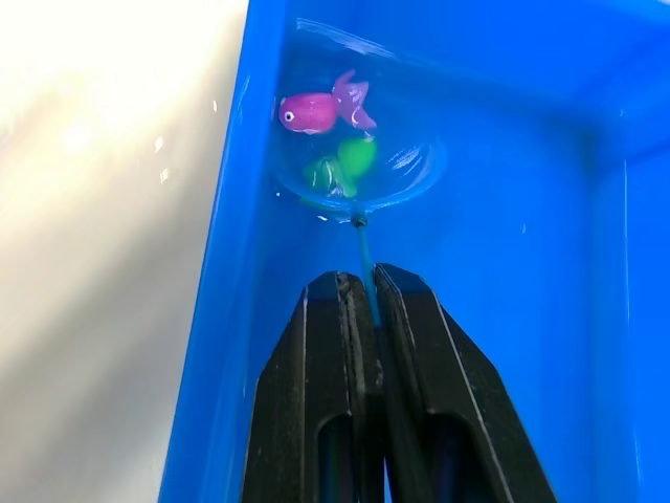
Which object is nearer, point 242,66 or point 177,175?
point 242,66

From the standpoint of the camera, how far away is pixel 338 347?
0.063 meters

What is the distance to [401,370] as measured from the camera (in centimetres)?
6.4

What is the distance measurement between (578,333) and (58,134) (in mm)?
248

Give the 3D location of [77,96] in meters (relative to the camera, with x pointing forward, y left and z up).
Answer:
(0.177, 0.112, 0.066)

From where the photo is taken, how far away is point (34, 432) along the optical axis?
0.149 metres

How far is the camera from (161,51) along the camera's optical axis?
0.612ft

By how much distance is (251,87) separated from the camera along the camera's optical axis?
10.7 centimetres

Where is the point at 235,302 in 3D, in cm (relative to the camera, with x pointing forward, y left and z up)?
(9.2, 2.3, -1.2)

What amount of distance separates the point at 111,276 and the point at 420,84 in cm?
15.8

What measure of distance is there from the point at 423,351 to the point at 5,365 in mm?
165

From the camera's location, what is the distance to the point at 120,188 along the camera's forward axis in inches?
6.80

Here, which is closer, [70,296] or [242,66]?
[242,66]

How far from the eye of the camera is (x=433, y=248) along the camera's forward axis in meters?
0.176

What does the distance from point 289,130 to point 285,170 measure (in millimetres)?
17

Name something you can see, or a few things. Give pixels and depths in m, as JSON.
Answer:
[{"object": "glossy pink fish", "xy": [313, 108], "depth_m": 0.163}, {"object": "green fish", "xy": [345, 163], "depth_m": 0.164}]

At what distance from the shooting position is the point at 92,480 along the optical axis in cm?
15.0
